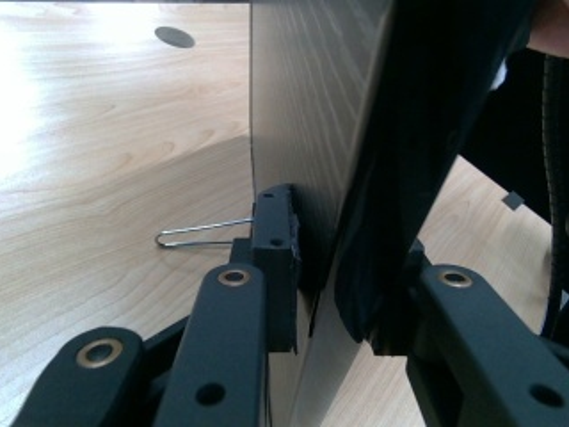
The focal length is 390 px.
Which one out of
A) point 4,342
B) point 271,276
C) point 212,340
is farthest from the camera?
point 4,342

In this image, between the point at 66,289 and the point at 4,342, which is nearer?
the point at 4,342

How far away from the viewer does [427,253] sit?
375 mm

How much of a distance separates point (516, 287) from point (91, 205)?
0.40m

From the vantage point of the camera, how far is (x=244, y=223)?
0.31 metres

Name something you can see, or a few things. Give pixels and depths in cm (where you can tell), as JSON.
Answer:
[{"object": "bent wire clip", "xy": [201, 225]}, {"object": "thin board", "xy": [304, 107], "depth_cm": 9.5}]

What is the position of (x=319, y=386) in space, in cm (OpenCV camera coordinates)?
(0.9, 4.5, 10.1)

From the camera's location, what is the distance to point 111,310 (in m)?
0.23

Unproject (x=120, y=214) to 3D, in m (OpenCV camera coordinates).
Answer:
(-0.117, 0.001, 0.273)

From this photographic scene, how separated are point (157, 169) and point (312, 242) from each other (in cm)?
25.7

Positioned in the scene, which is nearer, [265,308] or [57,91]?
[265,308]

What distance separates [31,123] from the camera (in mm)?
297

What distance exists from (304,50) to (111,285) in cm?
19.9

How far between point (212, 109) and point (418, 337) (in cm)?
36.6

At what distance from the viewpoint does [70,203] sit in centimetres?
26.3

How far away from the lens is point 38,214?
248 mm

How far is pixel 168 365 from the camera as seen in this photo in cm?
7.1

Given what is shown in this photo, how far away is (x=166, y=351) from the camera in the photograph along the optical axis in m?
0.07
